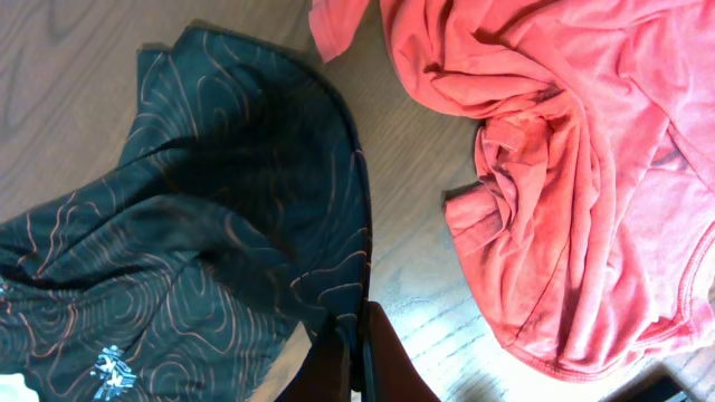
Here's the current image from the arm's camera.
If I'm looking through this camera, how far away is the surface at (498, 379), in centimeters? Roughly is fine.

about 32 centimeters

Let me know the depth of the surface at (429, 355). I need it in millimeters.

about 338 millimeters

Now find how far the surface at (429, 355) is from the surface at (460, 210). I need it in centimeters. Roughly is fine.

about 14 centimeters

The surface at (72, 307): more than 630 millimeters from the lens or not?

no

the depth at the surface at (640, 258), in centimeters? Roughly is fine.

about 28 centimeters

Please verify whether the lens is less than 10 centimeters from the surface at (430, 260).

no

